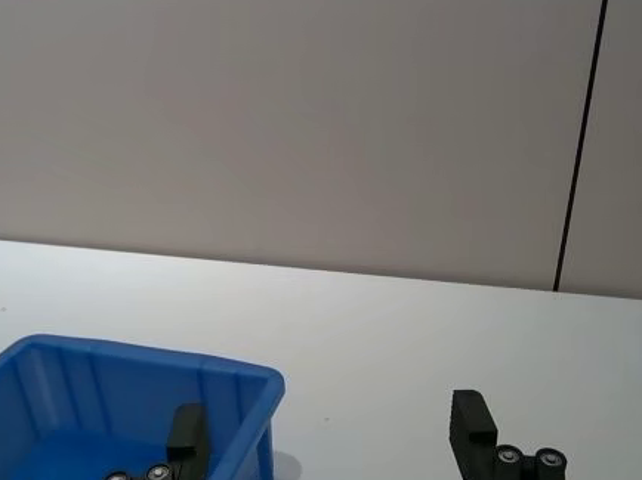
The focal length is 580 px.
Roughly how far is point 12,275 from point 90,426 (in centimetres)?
28.8

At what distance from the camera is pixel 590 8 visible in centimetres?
45.3

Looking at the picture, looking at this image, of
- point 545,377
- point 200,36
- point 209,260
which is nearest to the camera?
point 545,377

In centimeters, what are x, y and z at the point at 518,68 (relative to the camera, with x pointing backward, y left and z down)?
(-48.3, -16.1, -14.0)

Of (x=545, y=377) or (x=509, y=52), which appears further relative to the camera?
(x=509, y=52)

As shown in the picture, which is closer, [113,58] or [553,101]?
[553,101]

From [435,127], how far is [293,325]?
21.5 cm

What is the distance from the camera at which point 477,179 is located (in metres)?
0.529

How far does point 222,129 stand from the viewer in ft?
1.879

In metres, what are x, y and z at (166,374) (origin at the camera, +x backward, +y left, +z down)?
(-0.343, 0.092, 0.081)

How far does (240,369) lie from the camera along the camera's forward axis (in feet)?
1.086

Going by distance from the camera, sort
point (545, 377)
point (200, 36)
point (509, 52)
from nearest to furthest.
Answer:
point (545, 377) < point (509, 52) < point (200, 36)

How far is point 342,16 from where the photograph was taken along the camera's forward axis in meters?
0.504

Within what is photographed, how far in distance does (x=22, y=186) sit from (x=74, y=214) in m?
0.066

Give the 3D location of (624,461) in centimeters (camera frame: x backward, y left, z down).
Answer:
(-35.8, -19.0, 13.9)

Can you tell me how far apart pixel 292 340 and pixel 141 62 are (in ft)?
1.000

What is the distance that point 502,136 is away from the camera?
0.508 meters

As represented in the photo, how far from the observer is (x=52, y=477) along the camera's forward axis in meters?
0.346

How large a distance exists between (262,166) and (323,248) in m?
0.104

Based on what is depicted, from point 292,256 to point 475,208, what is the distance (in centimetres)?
19.2

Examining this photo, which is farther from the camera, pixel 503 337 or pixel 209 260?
pixel 209 260

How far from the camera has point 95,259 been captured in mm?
631

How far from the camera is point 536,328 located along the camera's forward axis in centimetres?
49.0
